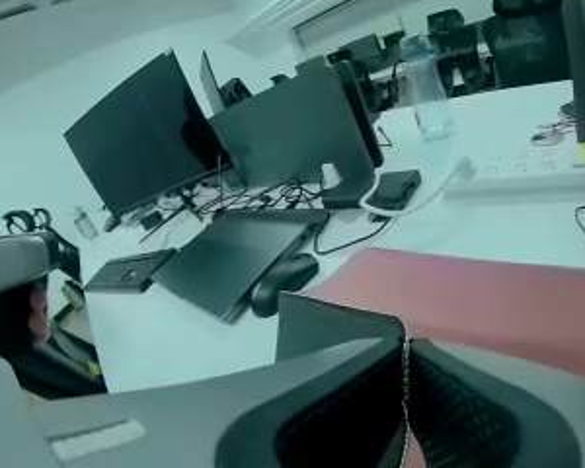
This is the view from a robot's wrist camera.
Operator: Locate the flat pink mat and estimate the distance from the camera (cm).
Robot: (560, 301), 18.5 cm
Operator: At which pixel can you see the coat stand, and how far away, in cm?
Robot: This photo doesn't show any coat stand.
